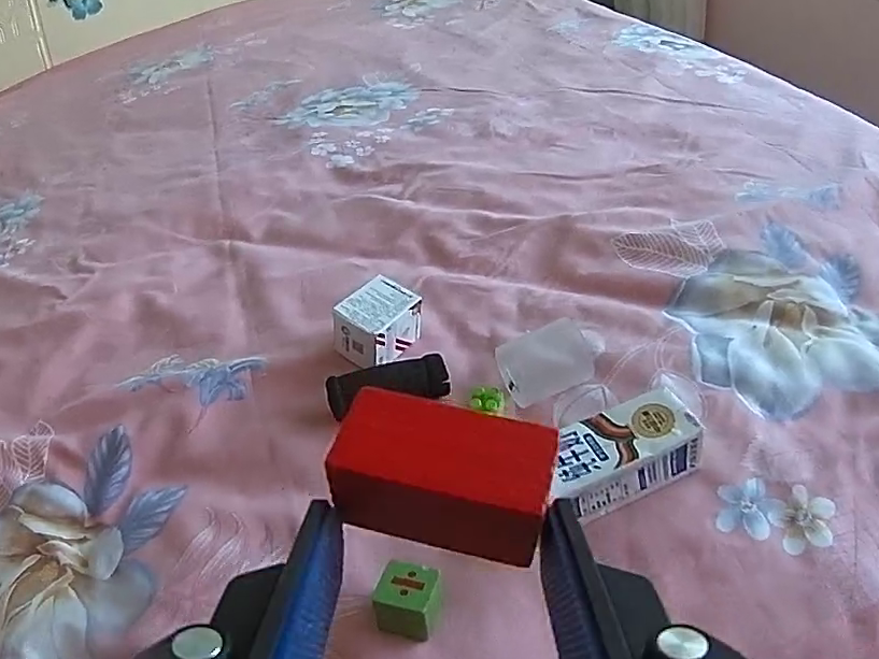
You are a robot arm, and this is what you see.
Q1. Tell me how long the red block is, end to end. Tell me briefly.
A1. It measures roughly 3.9 cm.

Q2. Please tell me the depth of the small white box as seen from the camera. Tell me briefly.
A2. The small white box sits about 48.4 cm away.

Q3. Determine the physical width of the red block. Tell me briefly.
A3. 2.6 cm, roughly.

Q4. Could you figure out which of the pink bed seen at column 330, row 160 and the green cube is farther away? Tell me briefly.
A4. The pink bed lies farther out.

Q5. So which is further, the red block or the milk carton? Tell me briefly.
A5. The milk carton is the farther one.

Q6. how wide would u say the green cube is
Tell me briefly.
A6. I'd put it at 3.6 cm.

